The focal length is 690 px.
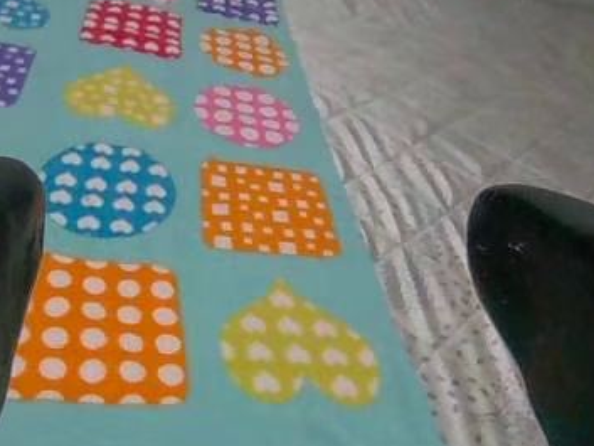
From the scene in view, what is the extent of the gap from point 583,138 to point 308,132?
1.440 ft

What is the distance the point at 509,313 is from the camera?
0.097 metres

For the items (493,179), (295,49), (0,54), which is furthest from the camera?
(295,49)

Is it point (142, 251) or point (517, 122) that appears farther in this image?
point (517, 122)

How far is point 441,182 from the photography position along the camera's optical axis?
815mm

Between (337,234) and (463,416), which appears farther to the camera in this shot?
(337,234)

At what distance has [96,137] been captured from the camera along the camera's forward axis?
2.248 ft

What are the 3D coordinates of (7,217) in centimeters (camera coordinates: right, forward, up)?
(-3.5, 8.1, 0.1)

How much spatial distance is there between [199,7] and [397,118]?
1.114 feet

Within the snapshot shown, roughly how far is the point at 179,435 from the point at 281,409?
79 mm

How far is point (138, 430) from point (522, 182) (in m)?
0.589

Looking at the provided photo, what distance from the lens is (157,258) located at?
0.583 m

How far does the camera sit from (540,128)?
3.291 feet

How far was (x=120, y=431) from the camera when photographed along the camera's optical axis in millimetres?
449

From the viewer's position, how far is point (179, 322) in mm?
536

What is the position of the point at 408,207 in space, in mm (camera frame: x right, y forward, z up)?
(117, 756, 18)

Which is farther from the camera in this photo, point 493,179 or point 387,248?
point 493,179

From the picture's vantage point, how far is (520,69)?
3.845ft

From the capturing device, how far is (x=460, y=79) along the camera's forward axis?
1.061m

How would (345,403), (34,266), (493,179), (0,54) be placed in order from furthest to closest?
(493,179) > (0,54) > (345,403) > (34,266)

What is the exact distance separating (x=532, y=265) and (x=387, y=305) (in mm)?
544

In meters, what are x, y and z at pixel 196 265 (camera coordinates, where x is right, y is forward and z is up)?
(-0.088, 0.592, -0.035)

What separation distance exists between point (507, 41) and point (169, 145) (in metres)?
0.791
